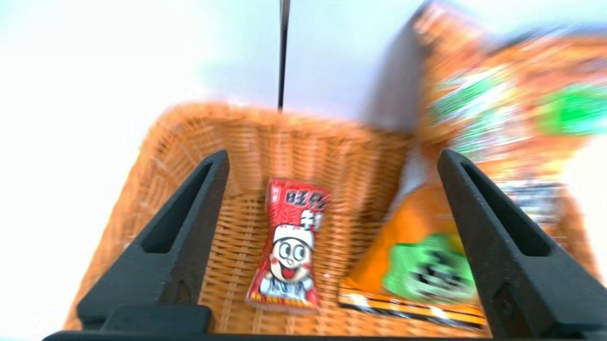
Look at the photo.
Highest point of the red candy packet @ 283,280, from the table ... 5.7 cm
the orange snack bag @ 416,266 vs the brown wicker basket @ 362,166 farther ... the brown wicker basket
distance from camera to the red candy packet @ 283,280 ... 19.5 cm
